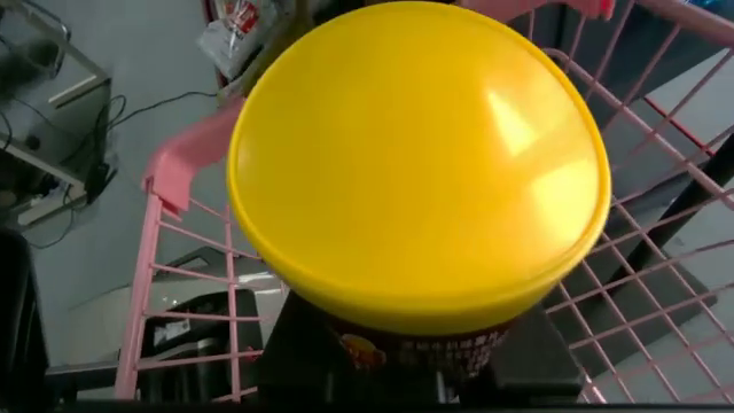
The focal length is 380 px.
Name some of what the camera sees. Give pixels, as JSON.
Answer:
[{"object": "yellow lid", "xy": [419, 155]}]

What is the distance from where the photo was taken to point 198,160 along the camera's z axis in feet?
0.850
